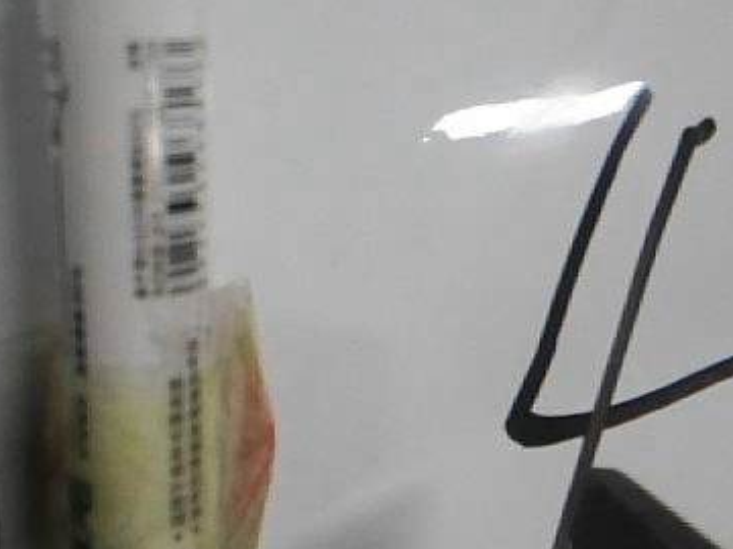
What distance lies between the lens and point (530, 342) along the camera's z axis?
5.66 inches

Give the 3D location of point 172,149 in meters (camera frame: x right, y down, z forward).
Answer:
(-0.018, -0.012, 0.091)

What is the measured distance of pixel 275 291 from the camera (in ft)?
0.397

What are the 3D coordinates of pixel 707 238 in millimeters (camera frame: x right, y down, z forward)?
(51, -5, 156)

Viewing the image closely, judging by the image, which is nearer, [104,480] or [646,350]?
[104,480]

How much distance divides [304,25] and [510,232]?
0.137ft

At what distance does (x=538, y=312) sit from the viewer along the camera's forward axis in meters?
0.143

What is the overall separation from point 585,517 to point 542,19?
0.062 meters

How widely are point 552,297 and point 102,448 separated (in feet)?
0.233

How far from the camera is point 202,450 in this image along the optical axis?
10.2cm

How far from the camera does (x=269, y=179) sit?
11.7 cm

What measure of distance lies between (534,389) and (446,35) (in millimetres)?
53

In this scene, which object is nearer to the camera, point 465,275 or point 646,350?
point 465,275

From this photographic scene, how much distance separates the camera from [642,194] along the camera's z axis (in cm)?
14.7

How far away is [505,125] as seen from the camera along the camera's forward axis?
0.132 metres

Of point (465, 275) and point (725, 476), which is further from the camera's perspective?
point (725, 476)

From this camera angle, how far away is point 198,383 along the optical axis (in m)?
0.099

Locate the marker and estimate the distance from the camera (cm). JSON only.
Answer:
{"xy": [129, 208], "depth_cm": 9.1}
